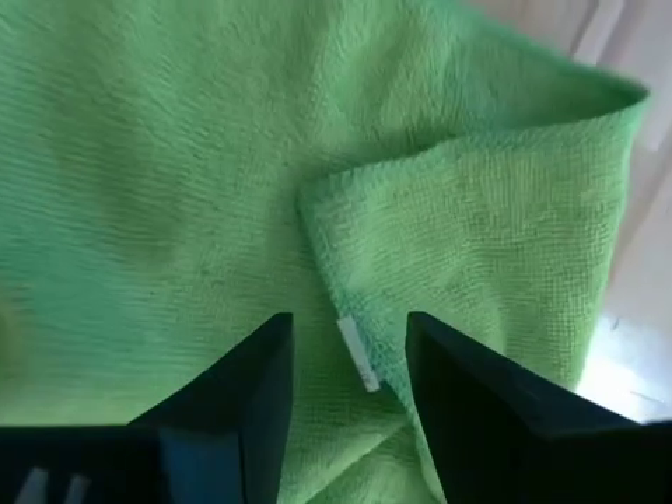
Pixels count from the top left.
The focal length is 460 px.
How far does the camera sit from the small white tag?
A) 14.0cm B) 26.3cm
A
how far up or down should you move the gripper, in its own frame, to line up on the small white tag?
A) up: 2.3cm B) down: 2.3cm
B
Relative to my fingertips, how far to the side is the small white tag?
Right: 0.4cm
